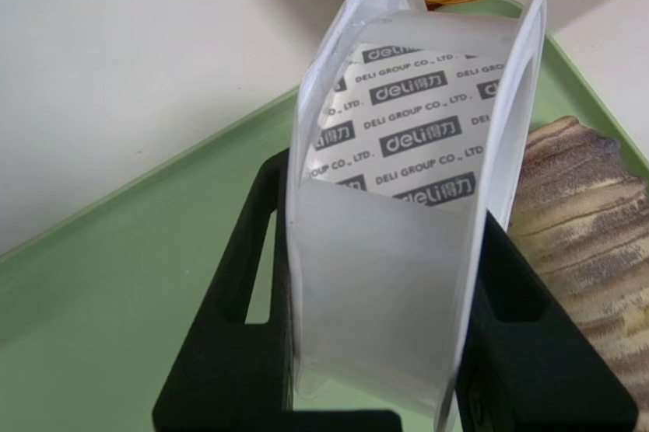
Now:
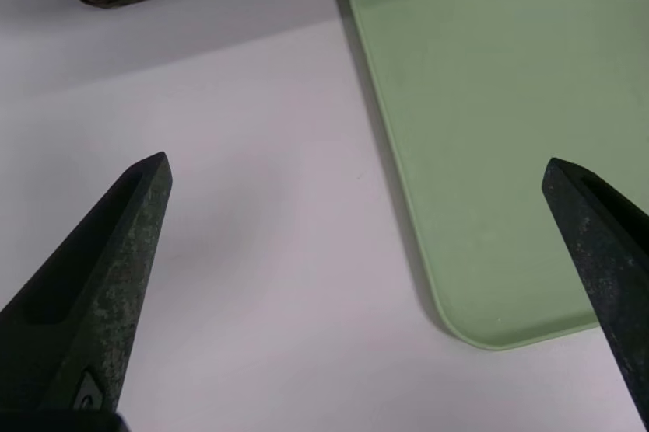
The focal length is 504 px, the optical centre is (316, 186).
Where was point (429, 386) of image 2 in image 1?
out of view
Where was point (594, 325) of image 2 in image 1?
out of view
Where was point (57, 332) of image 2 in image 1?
on the gripper
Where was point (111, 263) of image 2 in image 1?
on the gripper
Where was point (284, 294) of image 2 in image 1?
out of view
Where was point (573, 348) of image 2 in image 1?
out of view
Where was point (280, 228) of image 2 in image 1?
out of view
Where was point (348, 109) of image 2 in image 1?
out of view
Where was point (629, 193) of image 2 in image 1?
out of view
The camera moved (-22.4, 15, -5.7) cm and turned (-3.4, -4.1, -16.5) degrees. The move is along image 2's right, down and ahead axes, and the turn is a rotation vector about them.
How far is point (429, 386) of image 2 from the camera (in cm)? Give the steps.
In image 1: out of view, so can't triangulate
Estimated depth ≈ 28.8 cm
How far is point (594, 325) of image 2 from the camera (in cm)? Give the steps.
In image 1: out of view, so can't triangulate
Estimated depth ≈ 28.2 cm
